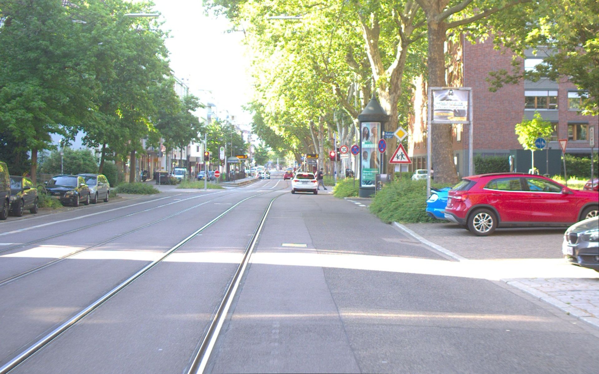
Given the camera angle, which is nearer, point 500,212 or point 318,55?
point 500,212

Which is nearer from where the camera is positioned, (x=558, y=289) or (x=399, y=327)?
(x=399, y=327)

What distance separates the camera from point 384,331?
33.5 feet

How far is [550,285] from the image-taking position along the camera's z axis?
49.2ft

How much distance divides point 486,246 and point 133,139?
4090cm

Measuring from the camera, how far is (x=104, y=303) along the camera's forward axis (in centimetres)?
1206

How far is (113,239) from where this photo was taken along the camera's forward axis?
22.7 meters

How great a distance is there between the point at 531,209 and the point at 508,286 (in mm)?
10635

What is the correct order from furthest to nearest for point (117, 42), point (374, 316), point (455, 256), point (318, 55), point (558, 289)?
1. point (318, 55)
2. point (117, 42)
3. point (455, 256)
4. point (558, 289)
5. point (374, 316)

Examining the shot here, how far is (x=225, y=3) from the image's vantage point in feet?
130

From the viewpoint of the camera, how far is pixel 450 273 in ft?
55.1

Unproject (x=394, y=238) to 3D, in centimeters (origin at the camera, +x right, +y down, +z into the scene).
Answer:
(231, 131, 2549)

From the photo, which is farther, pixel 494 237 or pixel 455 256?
pixel 494 237

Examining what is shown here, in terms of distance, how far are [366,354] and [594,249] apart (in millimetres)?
7310

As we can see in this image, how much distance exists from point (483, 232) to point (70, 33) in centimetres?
2355

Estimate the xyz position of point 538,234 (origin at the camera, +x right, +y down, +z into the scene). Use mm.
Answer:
(5895, 1245, 26201)

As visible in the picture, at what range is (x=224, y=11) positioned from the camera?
39.4m

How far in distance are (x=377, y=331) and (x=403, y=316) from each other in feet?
3.82

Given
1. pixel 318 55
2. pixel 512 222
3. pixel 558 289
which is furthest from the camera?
pixel 318 55

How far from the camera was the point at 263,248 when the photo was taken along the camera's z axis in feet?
66.7

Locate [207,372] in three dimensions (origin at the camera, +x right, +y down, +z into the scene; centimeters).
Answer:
(-66, 139, 787)

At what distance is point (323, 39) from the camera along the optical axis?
212 feet

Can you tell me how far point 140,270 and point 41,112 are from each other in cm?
2771
